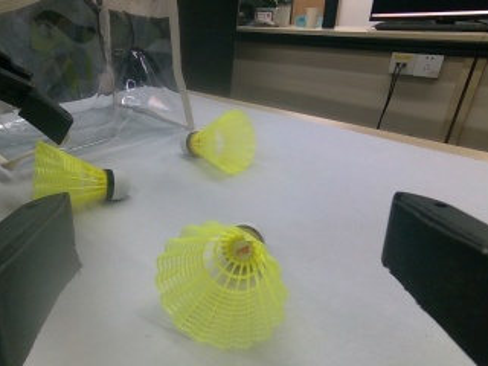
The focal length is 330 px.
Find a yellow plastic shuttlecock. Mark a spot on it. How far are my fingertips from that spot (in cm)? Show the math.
Where the fingertips would meet: at (225, 201), depth ≈ 11.2 cm
Yellow plastic shuttlecock: at (223, 292), depth ≈ 18.8 cm
Forward = object depth − fingertip depth = 18.8 − 11.2 = 7.6 cm
Right of the fingertips ≈ 0.5 cm
Down from the fingertips ≈ 5.6 cm
Straight-line distance = √(forward² + right² + down²) = √(7.6² + 0.5² + 5.6²) = 9.5 cm
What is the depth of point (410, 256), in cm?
8.2
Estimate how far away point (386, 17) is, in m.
1.480
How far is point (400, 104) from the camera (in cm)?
146.0
